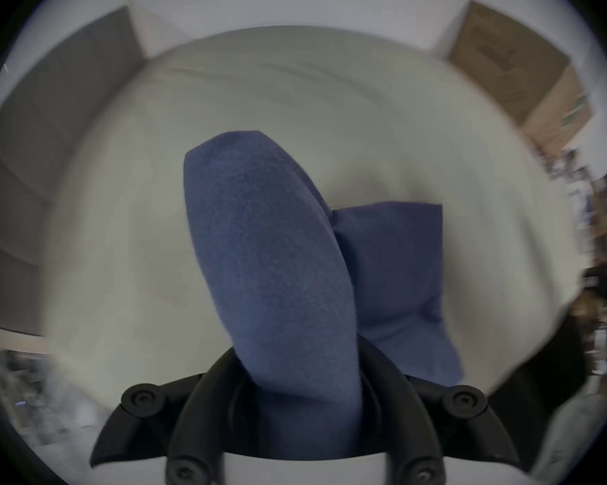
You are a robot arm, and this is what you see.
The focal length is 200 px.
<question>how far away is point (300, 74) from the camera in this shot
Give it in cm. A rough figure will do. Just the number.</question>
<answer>28</answer>
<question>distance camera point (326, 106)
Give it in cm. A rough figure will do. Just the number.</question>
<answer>25</answer>
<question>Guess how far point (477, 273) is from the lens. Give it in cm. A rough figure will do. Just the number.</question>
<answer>17</answer>
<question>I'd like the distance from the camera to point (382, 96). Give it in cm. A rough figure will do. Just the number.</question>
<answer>27</answer>
